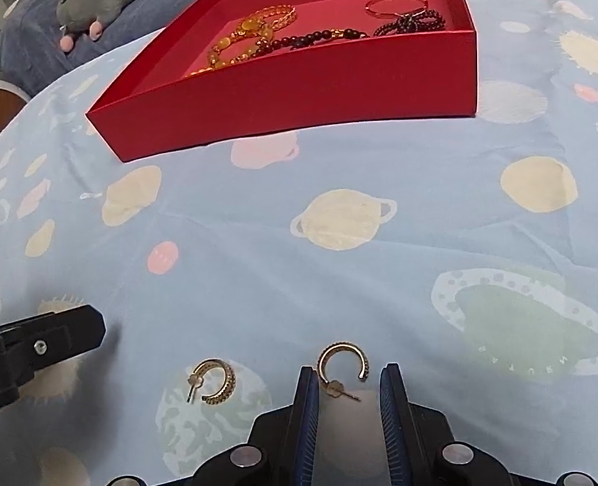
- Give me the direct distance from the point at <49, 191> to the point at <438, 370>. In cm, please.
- About 33.0 cm.
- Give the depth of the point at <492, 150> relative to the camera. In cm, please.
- About 16.8 cm.
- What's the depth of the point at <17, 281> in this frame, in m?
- About 0.237 m.
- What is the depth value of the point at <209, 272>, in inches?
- About 6.9 in.
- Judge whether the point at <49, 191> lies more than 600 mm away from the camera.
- No.
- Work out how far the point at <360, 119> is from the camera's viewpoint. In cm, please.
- About 20.7 cm.
